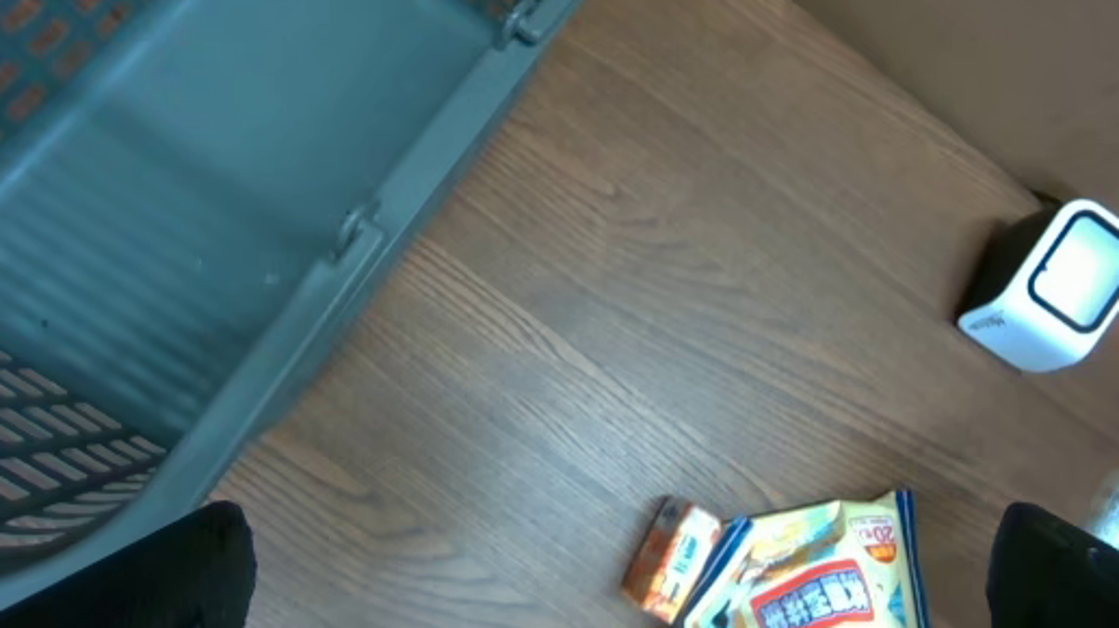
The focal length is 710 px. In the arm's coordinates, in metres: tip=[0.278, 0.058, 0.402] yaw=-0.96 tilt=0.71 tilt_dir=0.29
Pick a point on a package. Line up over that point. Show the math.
Package: at (680, 540)
Going straight down, the gripper lands at: (447, 464)
Offset right in the image ≈ 0.156 m
Offset up in the image ≈ -0.049 m
Image right, in the arm's axes = (cos(yaw), sin(yaw)) = (cos(-0.96), sin(-0.96)) = (0.574, -0.819)
Image up, in the arm's axes = (-sin(yaw), cos(yaw)) = (0.819, 0.574)
Move = offset right · image right + offset up · image up = 0.156 · (0.574, -0.819) + (-0.049) · (0.819, 0.574) = (0.049, -0.156) m
Goal = tip + move = (0.278, 0.058) + (0.049, -0.156) = (0.327, -0.098) m
Distance to move = √(0.049² + (-0.156)²) = 0.164 m
Lined up before moving (within 0.02 m)? 0.164 ≥ 0.02, so no
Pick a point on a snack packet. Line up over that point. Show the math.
Snack packet: at (806, 607)
Going straight down, the gripper lands at: (447, 464)
Offset right in the image ≈ 0.243 m
Offset up in the image ≈ -0.093 m
Image right, in the arm's axes = (cos(yaw), sin(yaw)) = (cos(-0.96), sin(-0.96)) = (0.574, -0.819)
Image up, in the arm's axes = (-sin(yaw), cos(yaw)) = (0.819, 0.574)
Move = offset right · image right + offset up · image up = 0.243 · (0.574, -0.819) + (-0.093) · (0.819, 0.574) = (0.063, -0.252) m
Goal = tip + move = (0.278, 0.058) + (0.063, -0.252) = (0.341, -0.194) m
Distance to move = √(0.063² + (-0.252)²) = 0.260 m
Lined up before moving (within 0.02 m)? 0.260 ≥ 0.02, so no
